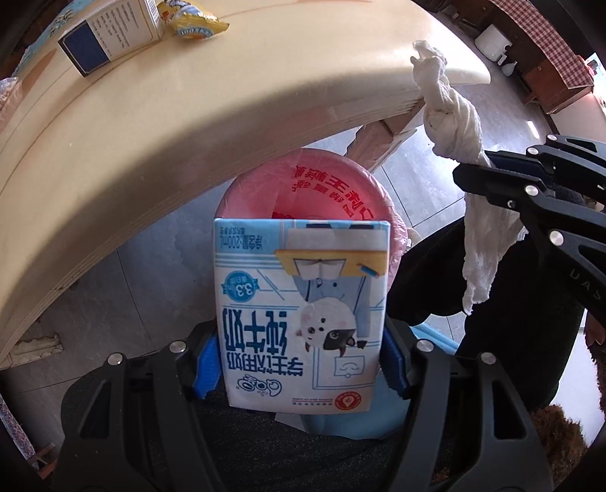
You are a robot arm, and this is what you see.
(1) I want to know how far the spot at pixel <310, 156> is from the camera. Report lengths in cm. Leave out the unit.
Solution: 31.6
(2) I want to know how far the spot at pixel <414, 314> is from the camera. Report lengths in cm. Leave out the unit.
Solution: 38.3
(3) I want to know how far the spot at pixel <160, 187> is from the camera. Report lengths in cm. Leave out the unit.
Solution: 12.5
(4) I want to know how far the spot at pixel <452, 302> is from the camera. Report lengths in cm. Leave out the unit.
Solution: 31.1
(5) I want to know how far the spot at pixel <290, 204> is from the camera. Report lengths in cm. Leave out the unit.
Solution: 45.9
(6) I want to know how far the spot at pixel <258, 82> is from the camera. Report lengths in cm. Leave out the unit.
Solution: 11.0
(7) How far back from the lens is the spot at pixel <224, 345>, in cm? Leave out the unit.
Solution: 8.1
